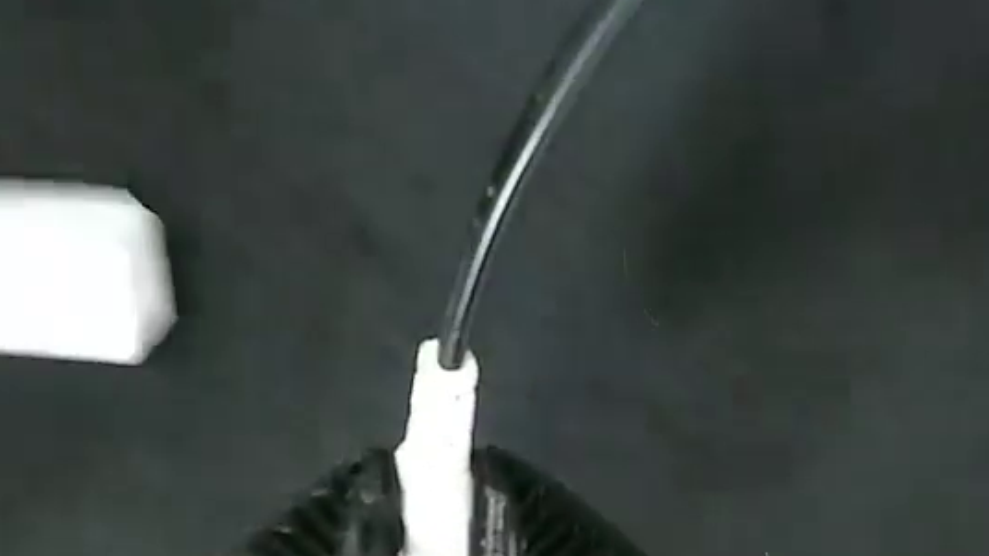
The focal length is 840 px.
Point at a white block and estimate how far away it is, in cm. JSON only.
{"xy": [26, 274], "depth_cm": 17.0}
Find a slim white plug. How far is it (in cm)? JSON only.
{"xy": [436, 420], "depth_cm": 12.5}
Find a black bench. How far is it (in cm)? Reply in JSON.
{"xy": [866, 302], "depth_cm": 18.3}
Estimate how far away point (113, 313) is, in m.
0.17
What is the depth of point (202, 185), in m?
0.18
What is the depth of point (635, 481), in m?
0.22
